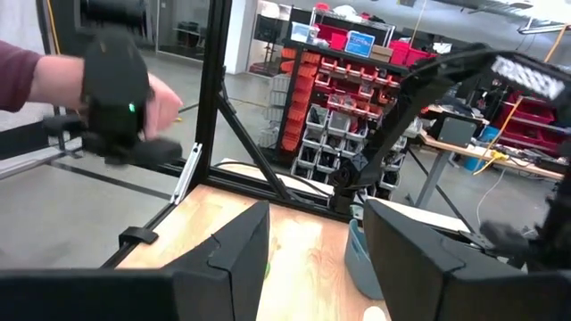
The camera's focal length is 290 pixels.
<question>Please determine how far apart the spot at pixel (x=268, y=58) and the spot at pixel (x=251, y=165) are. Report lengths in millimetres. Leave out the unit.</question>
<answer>4568</answer>
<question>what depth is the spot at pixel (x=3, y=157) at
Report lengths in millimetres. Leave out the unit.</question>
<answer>2015</answer>
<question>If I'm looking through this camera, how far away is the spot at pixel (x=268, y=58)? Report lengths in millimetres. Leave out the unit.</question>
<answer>5038</answer>
